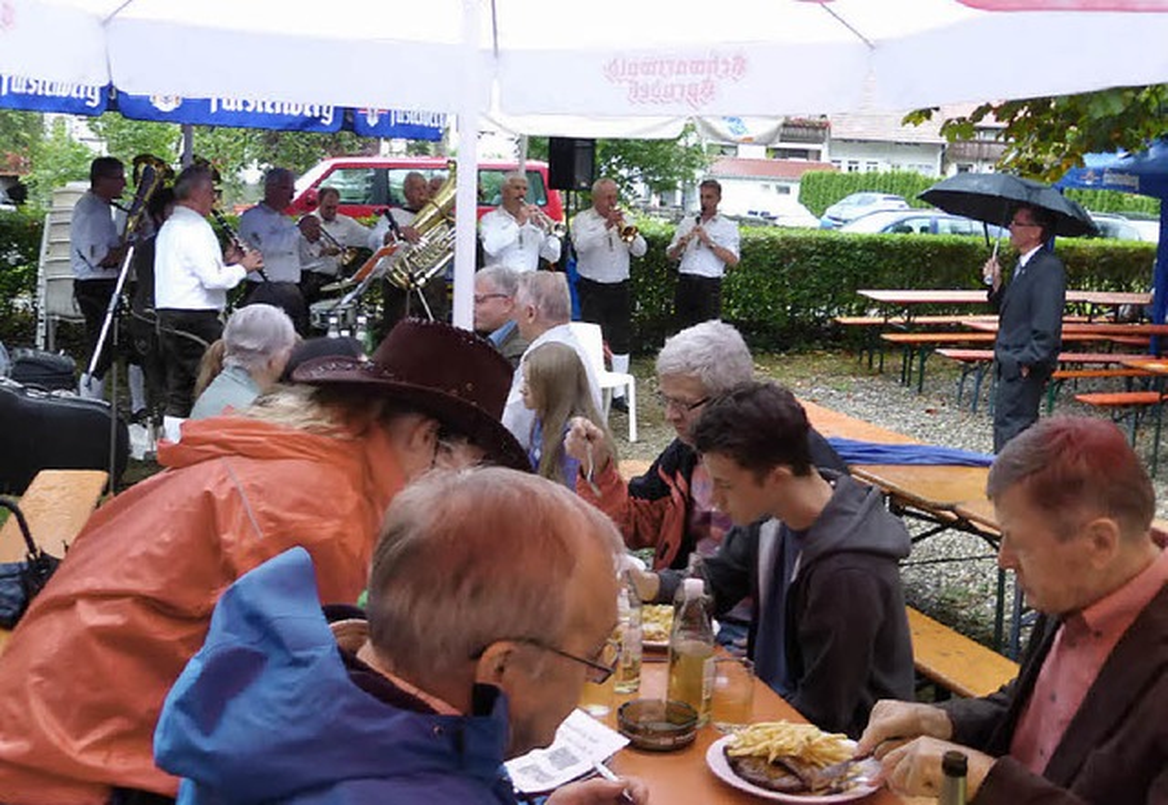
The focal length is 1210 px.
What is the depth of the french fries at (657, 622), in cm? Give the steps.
Edges: (658, 605), (657, 644)
Real size ≈ 10.3 cm
Size in pixels = √((658 − 657)² + (644 − 605)²) = 39 px
Depth = focal length × real size ÷ size in pixels = 1210 × 10.3 ÷ 39 = 319.6 cm
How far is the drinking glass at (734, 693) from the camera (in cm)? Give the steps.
Edges: (734, 658), (729, 729)
Real size ≈ 15.7 cm
Size in pixels = √((734 − 729)² + (729 − 658)²) = 71 px
Depth = focal length × real size ÷ size in pixels = 1210 × 15.7 ÷ 71 = 267.6 cm
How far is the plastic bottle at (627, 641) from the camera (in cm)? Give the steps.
Edges: (627, 573), (623, 695)
Real size ≈ 28.1 cm
Size in pixels = √((627 − 623)² + (695 − 573)²) = 122 px
Depth = focal length × real size ÷ size in pixels = 1210 × 28.1 ÷ 122 = 278.7 cm
